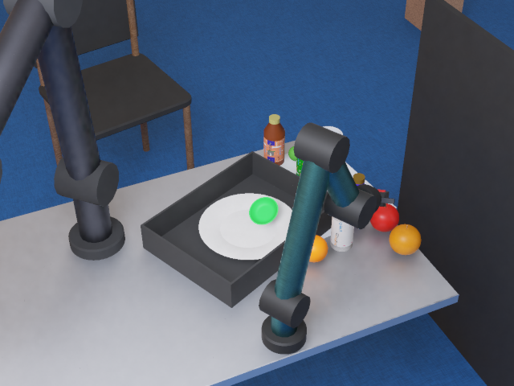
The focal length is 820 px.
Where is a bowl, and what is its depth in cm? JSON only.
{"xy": [263, 211], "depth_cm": 209.6}
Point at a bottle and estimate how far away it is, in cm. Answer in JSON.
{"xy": [274, 140], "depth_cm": 221.7}
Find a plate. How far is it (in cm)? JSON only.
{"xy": [238, 229], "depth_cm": 206.3}
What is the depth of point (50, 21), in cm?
154.8
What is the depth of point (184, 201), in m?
2.06
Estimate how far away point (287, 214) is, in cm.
209.4
